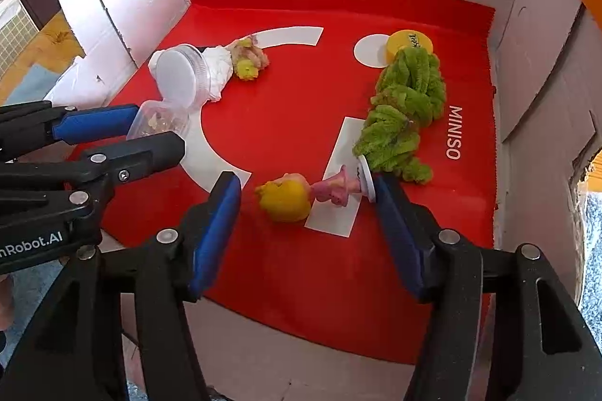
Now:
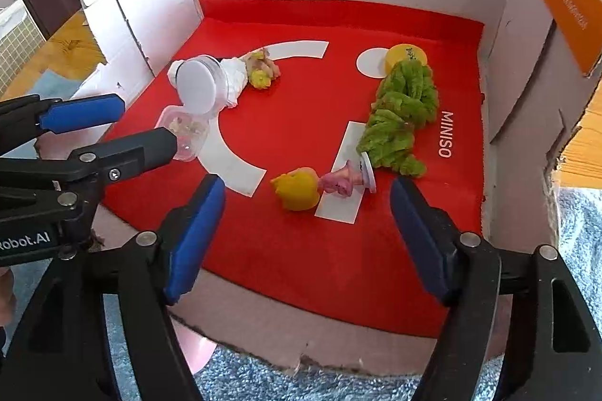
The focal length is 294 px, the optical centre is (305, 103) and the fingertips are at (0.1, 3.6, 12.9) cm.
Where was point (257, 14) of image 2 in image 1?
out of view
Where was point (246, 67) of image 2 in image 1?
[231, 56]
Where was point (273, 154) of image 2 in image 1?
[259, 155]
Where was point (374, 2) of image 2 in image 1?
out of view
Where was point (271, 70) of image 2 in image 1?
[259, 60]
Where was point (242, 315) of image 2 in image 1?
[220, 344]
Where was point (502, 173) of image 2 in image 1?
[516, 178]
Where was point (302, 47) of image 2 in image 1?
[294, 33]
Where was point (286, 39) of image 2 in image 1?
[277, 25]
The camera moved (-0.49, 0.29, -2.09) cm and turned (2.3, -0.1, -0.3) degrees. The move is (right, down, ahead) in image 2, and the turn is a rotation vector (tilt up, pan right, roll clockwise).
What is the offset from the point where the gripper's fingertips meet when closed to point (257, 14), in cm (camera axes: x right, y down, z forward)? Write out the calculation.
Match in image 1: out of view, so can't triangulate
Depth ≈ 25.7 cm
Right of the camera ≈ -4.4 cm
Down from the camera ≈ -8.2 cm
From the fingertips = (right, down, depth) - fingertips = (-4.4, -8.2, 25.7) - (0.1, 3.6, 12.9) = (-4.5, -11.8, 12.8) cm
Between the fingers? no
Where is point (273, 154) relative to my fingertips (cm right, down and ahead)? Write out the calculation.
Match in image 1: (259, 155)
Lens distortion: small
Corrected for the turn = (259, 155) rotated by (-2.3, 0.1, 0.3) degrees = (259, 167)
Disparity in x = 259 - 273 = -14 px
Pixels from centre = 259 - 305 = -46 px
Depth = (focal length × move right - pixels from centre × move ahead) / disparity = (294 × (-0.49) - (-46) × (-2.09)) / (-14) = (-144.06 - 96.14) / (-14) = -240.2 / (-14) = 17.2 cm
Right of the camera = (x - centre x) × depth / focal length = (273 - 305) × 17.2 / 294 = -1.9 cm
Down from the camera = (y - centre y) × depth / focal length = (154 - 103) × 17.2 / 294 = 3.0 cm
From the fingertips = (right, down, depth) - fingertips = (-1.9, 3.0, 17.2) - (0.1, 3.6, 12.9) = (-2.0, -0.6, 4.3) cm
Between the fingers? no
